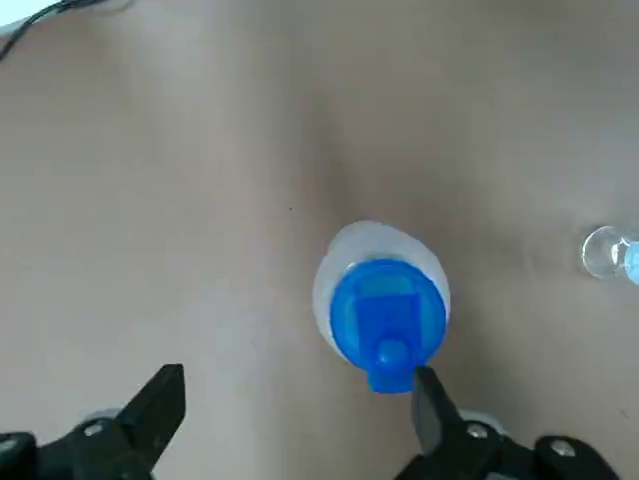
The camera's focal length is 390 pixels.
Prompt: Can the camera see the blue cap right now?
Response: Yes

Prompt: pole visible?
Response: No

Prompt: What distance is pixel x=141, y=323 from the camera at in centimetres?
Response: Along the camera's viewing axis, pixel x=141, y=323 is 47.1 cm out.

